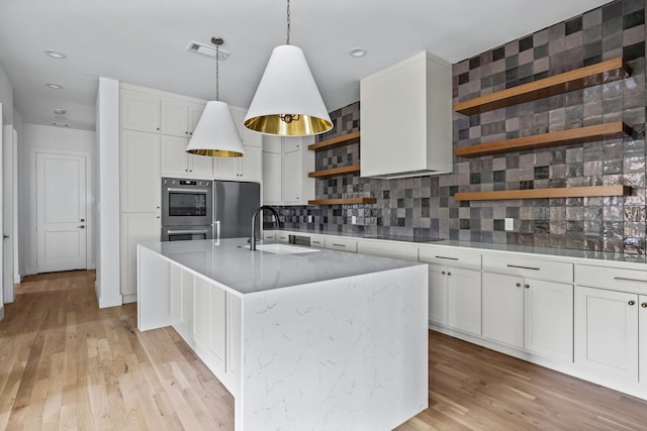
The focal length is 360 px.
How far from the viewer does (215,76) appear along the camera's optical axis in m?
3.97

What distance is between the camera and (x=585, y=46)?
2721 mm

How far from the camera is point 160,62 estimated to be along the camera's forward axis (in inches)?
142

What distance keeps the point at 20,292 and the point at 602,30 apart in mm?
6960

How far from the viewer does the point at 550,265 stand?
243 centimetres

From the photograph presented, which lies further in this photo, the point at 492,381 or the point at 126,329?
the point at 126,329

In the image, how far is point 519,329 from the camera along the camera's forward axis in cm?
261

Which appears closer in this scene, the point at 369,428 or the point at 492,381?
the point at 369,428

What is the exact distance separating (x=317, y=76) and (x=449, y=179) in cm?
180

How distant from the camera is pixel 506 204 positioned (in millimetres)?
3172

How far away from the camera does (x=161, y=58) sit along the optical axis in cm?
351

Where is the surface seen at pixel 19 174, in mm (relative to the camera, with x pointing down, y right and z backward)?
(-648, -4748, -5609)

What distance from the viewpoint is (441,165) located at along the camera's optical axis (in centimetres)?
351

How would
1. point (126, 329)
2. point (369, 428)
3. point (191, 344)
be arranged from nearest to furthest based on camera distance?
point (369, 428) → point (191, 344) → point (126, 329)

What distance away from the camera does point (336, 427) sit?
1.59 m

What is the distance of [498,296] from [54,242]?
716cm

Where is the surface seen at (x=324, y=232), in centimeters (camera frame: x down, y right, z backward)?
(24, 1, -498)

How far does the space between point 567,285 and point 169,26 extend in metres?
3.54

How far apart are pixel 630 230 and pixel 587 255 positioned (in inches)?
16.6

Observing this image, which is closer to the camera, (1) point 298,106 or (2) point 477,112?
(1) point 298,106

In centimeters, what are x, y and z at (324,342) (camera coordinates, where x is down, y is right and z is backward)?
(54, 0, -153)

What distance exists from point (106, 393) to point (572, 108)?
381 centimetres

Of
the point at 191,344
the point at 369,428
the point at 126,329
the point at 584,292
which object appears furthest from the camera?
the point at 126,329
